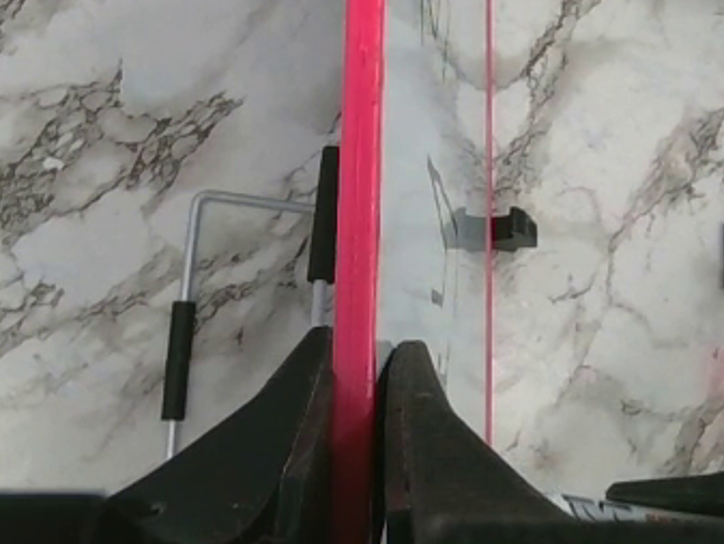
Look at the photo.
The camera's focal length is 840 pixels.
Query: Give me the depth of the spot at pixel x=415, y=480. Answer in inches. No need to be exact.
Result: about 3 in
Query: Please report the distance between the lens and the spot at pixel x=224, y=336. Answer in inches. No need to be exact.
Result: about 15 in
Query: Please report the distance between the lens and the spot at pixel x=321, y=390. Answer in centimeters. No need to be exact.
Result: about 12 cm
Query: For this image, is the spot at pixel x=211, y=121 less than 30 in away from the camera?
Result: yep
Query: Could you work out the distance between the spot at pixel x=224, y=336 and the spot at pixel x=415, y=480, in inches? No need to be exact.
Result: about 12 in
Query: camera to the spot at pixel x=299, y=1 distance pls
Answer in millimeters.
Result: about 427 mm
